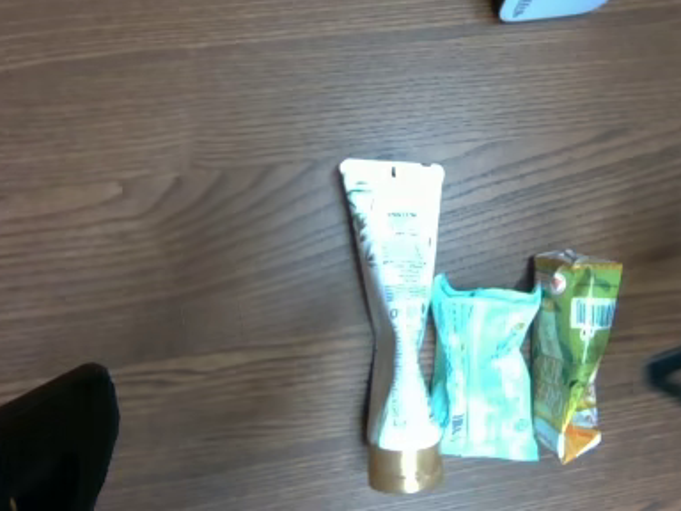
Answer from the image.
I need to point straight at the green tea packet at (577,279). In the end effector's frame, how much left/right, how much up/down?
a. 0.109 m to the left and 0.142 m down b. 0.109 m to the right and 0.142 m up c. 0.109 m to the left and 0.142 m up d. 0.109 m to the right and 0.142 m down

d.

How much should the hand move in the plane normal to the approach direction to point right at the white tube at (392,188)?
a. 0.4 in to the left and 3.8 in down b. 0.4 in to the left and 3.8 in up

a.

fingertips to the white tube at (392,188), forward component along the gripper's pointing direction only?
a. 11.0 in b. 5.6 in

a.

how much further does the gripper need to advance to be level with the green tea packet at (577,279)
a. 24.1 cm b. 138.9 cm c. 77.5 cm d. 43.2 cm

a.

